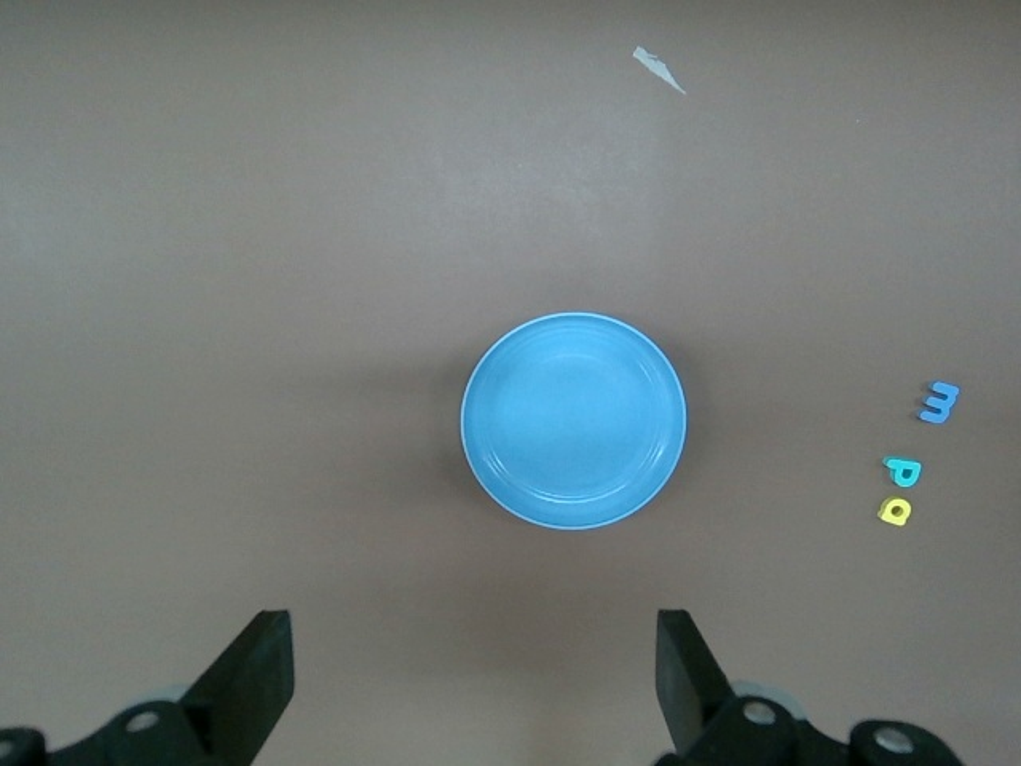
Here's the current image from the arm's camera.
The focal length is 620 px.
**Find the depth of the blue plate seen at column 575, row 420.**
Around 559 millimeters.

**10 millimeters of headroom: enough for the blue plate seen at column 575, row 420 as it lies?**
Nope.

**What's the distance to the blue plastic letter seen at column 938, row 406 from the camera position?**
Around 548 millimeters.

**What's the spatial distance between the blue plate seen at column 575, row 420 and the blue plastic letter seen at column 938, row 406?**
Around 326 millimeters.

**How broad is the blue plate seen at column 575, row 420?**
Around 195 millimeters.

